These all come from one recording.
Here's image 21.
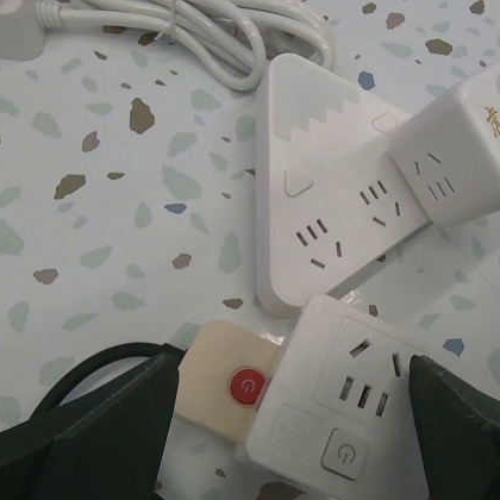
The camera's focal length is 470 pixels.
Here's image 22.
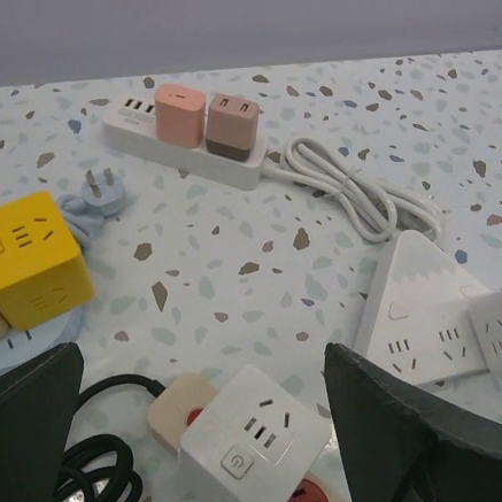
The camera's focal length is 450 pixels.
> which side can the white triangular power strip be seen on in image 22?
Right.
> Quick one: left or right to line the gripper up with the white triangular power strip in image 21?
Right.
